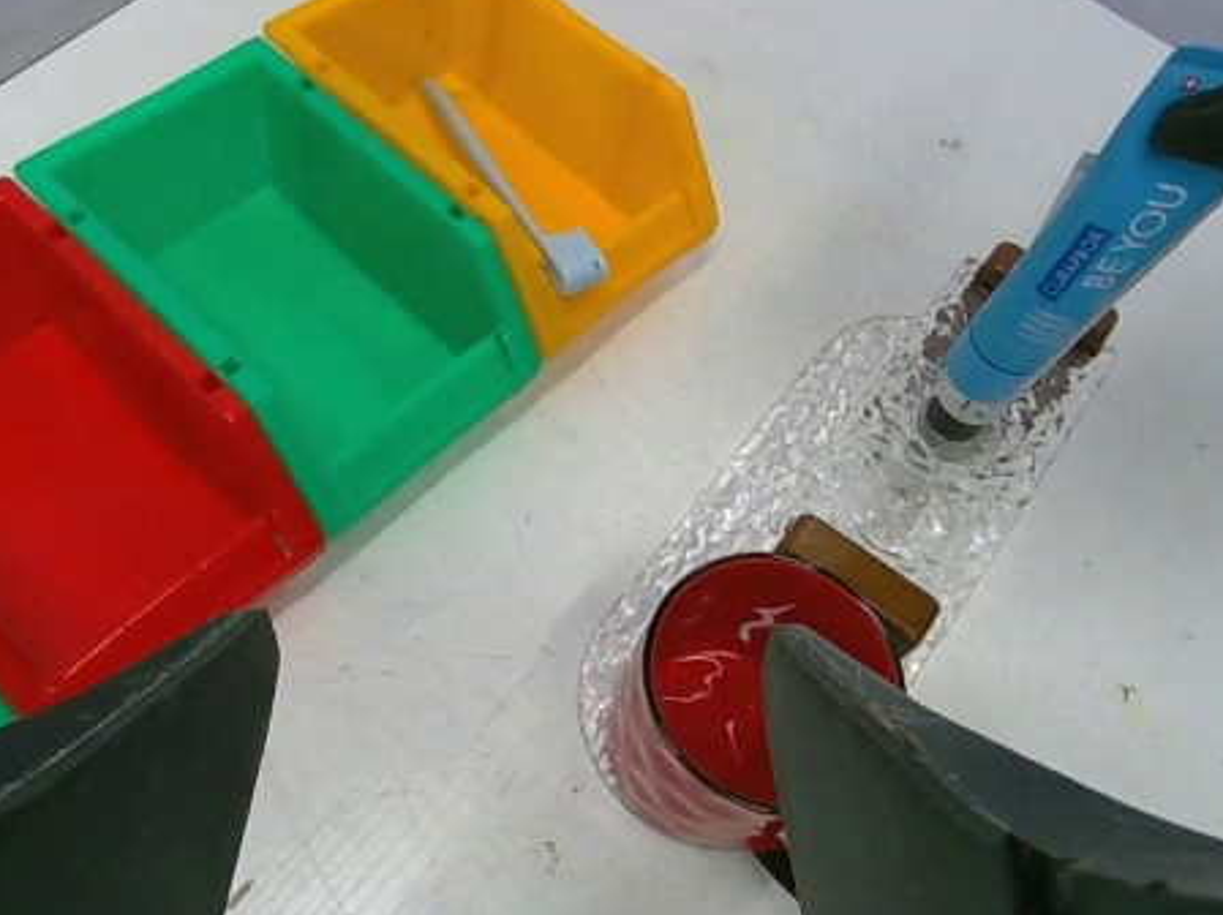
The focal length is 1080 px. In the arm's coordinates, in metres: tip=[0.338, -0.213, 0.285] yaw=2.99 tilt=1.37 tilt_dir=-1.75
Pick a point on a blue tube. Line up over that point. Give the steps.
Blue tube: pixel (1139, 197)
Spot straight below the gripper: (441, 911)
Offset right in the image ≈ 0.176 m
Offset up in the image ≈ 0.165 m
Image right, in the arm's axes = (cos(yaw), sin(yaw)) = (cos(2.99), sin(2.99)) = (-0.989, 0.151)
Image up, in the arm's axes = (-sin(yaw), cos(yaw)) = (-0.151, -0.989)
Move = offset right × image right + offset up × image up = 0.176 × (-0.989, 0.151) + 0.165 × (-0.151, -0.989) = (-0.199, -0.137) m
New position = tip + move = (0.338, -0.213) + (-0.199, -0.137) = (0.139, -0.350) m
Distance to move = √((-0.199)² + (-0.137)²) = 0.242 m
Lined up before the move (within 0.02 m)? 0.242 ≥ 0.02, so no
